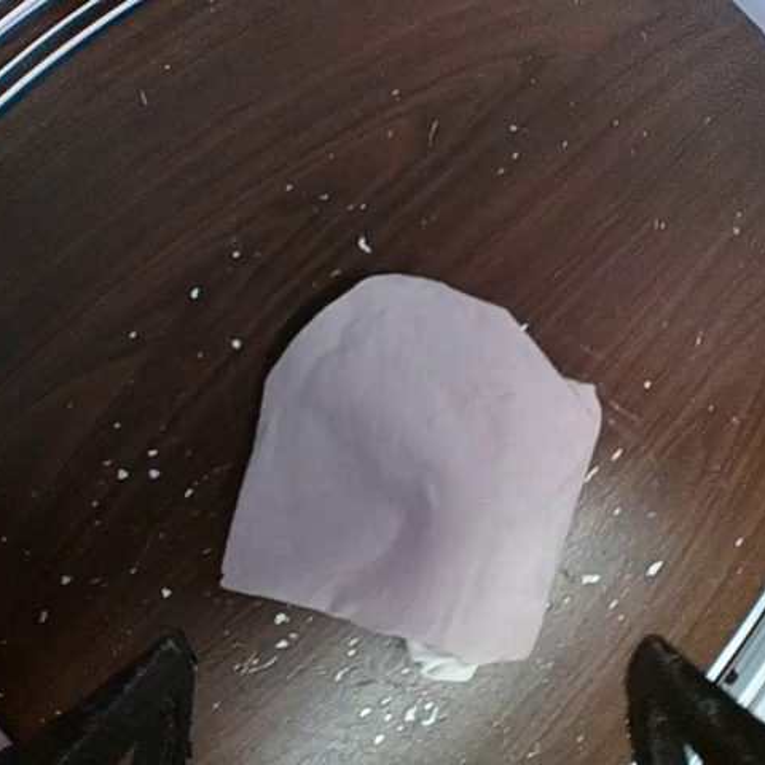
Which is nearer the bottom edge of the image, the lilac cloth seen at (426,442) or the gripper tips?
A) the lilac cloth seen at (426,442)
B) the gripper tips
B
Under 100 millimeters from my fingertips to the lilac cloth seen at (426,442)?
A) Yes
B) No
A
